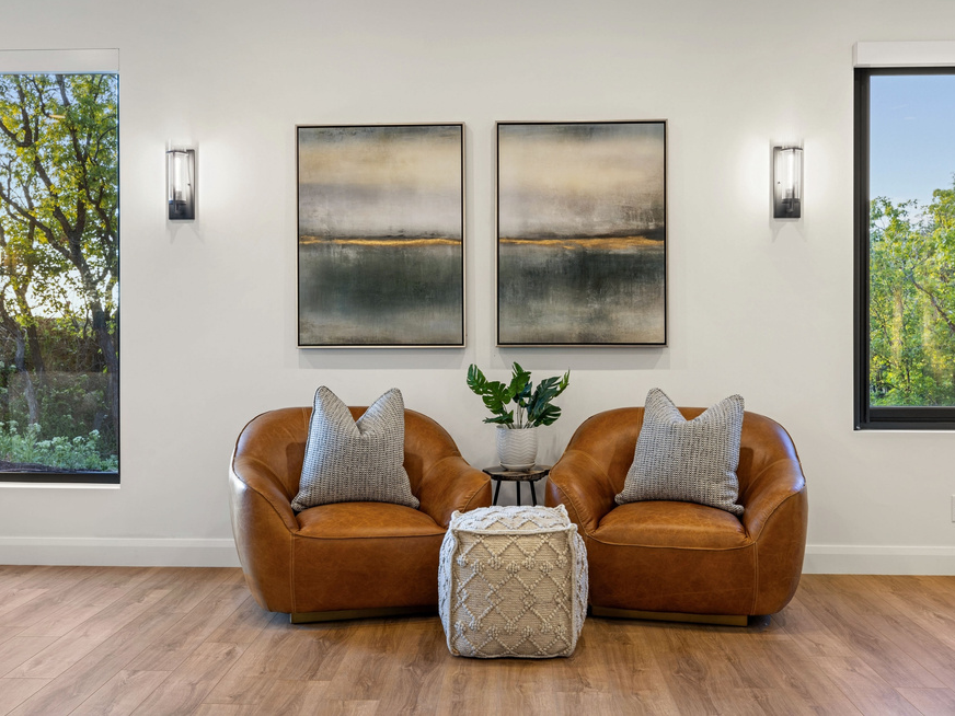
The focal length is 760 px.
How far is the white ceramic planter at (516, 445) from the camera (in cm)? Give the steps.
Edge pixels: (516, 428), (516, 470)
Actual size ~ 18.5 cm
Apparent size = 470 - 428 = 42 px
Distance from the camera = focal length * actual size / apparent size = 760 * 18.5 / 42 = 334.8 cm
